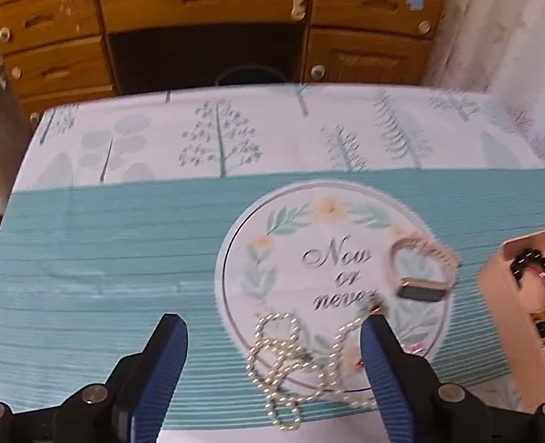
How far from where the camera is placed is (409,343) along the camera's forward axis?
27.2 centimetres

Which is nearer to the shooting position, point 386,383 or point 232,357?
point 386,383

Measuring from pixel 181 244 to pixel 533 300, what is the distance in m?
0.34

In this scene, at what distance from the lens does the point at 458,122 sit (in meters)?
0.44

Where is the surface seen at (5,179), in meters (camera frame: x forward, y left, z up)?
(1.009, 0.899, 0.140)

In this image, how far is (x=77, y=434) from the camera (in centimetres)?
6.1

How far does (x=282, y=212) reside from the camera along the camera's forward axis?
0.34m

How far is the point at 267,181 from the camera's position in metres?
0.36

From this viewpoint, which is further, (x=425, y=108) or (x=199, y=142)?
(x=425, y=108)

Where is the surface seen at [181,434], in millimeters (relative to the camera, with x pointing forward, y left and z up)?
(226, 64, -151)

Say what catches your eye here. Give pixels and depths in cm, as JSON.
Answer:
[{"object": "bench", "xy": [92, 262], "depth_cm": 30.2}]

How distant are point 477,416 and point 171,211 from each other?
0.31 m

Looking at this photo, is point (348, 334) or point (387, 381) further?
point (348, 334)

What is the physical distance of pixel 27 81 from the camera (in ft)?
2.71

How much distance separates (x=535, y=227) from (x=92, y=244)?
46.5cm

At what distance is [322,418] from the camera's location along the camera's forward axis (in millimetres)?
237

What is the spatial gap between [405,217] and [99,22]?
0.83 m

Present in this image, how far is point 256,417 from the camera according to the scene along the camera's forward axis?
0.777ft
